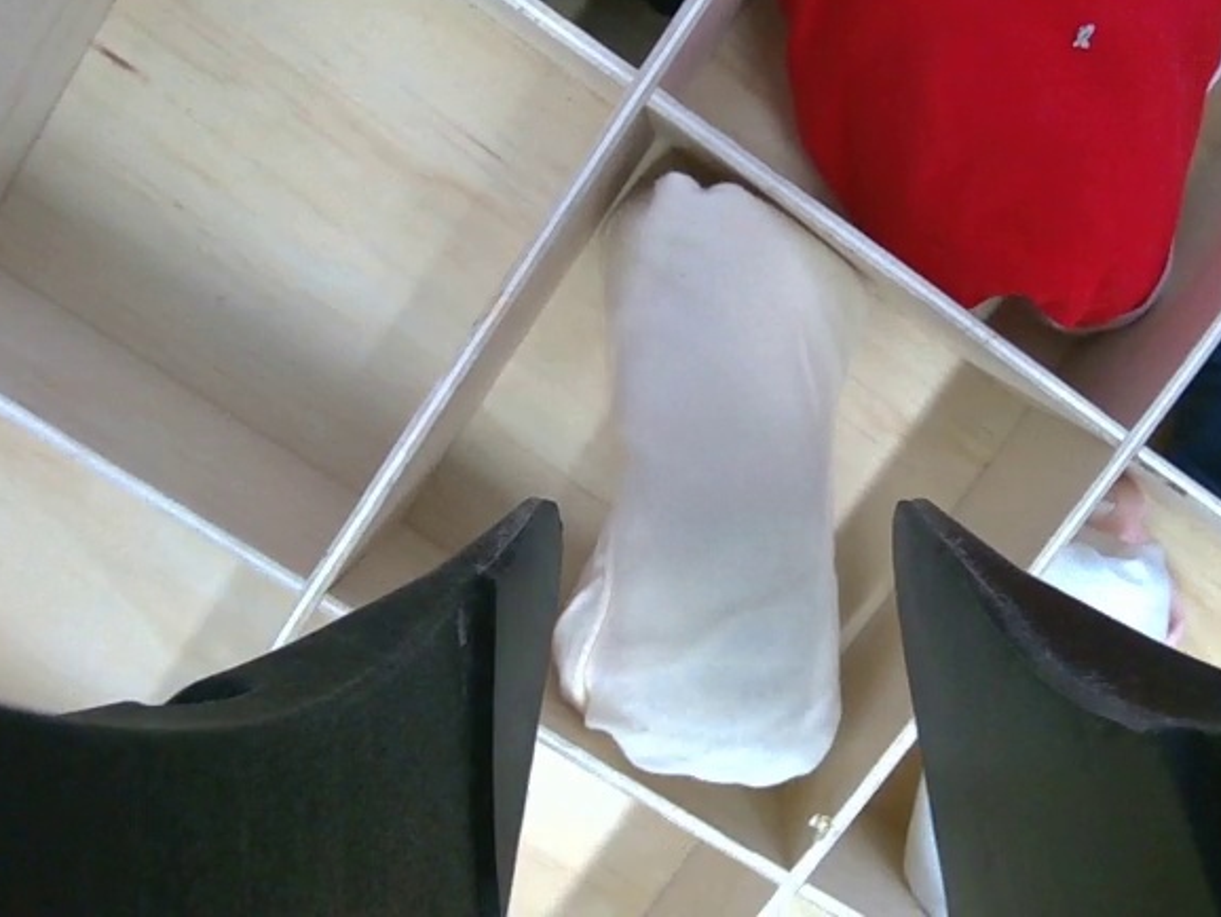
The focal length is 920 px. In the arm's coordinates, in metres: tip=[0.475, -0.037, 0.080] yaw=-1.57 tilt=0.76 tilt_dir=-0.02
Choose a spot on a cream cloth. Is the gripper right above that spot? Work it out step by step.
Cream cloth: at (698, 622)
Where the gripper would land: (728, 494)
Gap right in the image ≈ -0.005 m
Gap up in the image ≈ -0.024 m
Image right, in the arm's axes = (cos(yaw), sin(yaw)) = (cos(-1.57), sin(-1.57)) = (0.001, -1.000)
Image up, in the arm's axes = (-sin(yaw), cos(yaw)) = (1.000, 0.001)
Move = gap right · image right + gap up · image up = -0.005 · (0.001, -1.000) + (-0.024) · (1.000, 0.001) = (-0.024, 0.005) m
New position = tip + move = (0.475, -0.037) + (-0.024, 0.005) = (0.451, -0.032) m
Distance to move = √((-0.024)² + 0.005²) = 0.025 m
Lined up (within 0.02 m)? 0.025 ≥ 0.02, so no
